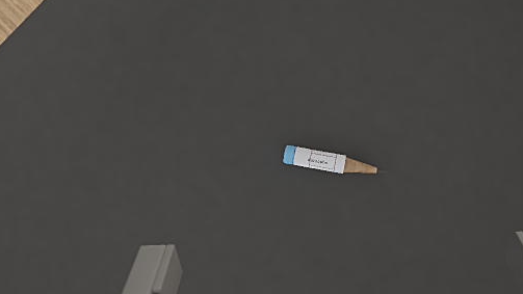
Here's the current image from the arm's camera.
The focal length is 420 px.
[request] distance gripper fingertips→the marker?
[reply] 23.3 cm
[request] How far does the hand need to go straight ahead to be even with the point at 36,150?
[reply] 23.5 cm
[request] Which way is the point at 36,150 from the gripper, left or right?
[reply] Left
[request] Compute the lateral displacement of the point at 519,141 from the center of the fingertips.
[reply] 17.3 cm to the right
